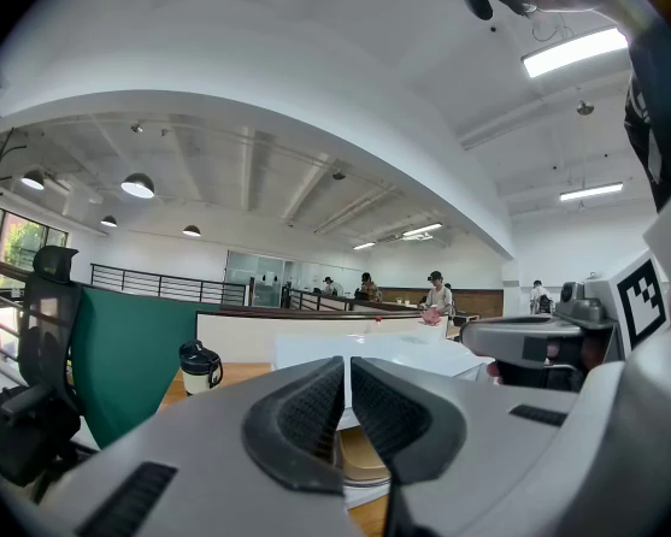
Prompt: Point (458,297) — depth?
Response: It's roughly 4.31 m from the lens.

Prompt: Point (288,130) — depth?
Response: It's roughly 1.03 m from the lens.

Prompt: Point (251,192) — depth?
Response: It's roughly 4.59 m from the lens.

